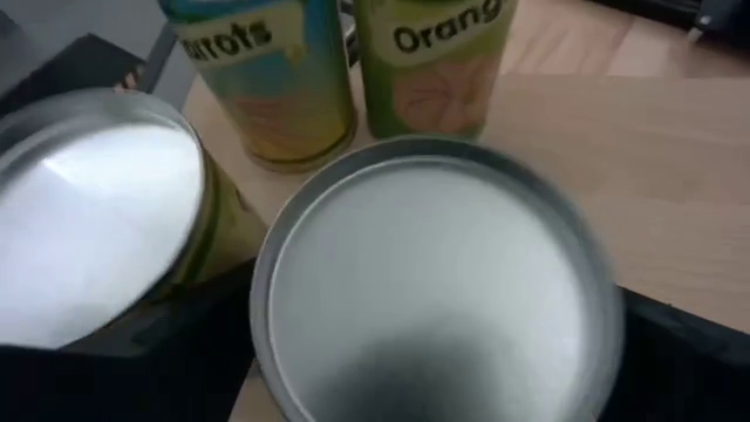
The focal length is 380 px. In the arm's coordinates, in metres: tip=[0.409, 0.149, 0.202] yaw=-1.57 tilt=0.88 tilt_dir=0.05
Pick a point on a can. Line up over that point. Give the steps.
Can: pixel (434, 281)
Going straight down, the gripper lands at: (412, 281)
Error right in the picture ≈ 0.003 m
Error up in the picture ≈ -0.011 m
Picture right, in the arm's axes = (cos(yaw), sin(yaw)) = (cos(-1.57), sin(-1.57)) = (0.001, -1.000)
Picture up, in the arm's axes = (-sin(yaw), cos(yaw)) = (1.000, 0.001)
Move = error right * picture right + error up * picture up = 0.003 * (0.001, -1.000) + (-0.011) * (1.000, 0.001) = (-0.011, -0.003) m
Target = tip + move = (0.409, 0.149) + (-0.011, -0.003) = (0.398, 0.146) m
Length of the move = sqrt((-0.011)^2 + (-0.003)^2) = 0.011 m
Lined up to begin with (within 0.02 m)? 0.011 < 0.02, so yes
